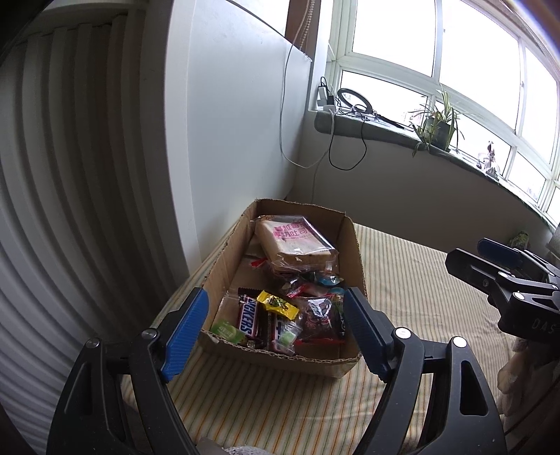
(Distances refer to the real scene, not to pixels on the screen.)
> Based on this photo, what's the distance between the spot at pixel [393, 238] and the spot at pixel [202, 58]?
46.5 centimeters.
> Based on this photo, what's the distance between the spot at pixel [207, 251] and the spot at pixel [386, 161]?
67.0 centimeters.
> Based on this photo, what's the distance between the spot at pixel [409, 173] and the spot at pixel [246, 396]?
80.5 centimeters.
> With the spot at pixel [207, 251] as zero, what's the depth of the spot at pixel [393, 238]?
8.2 centimeters.
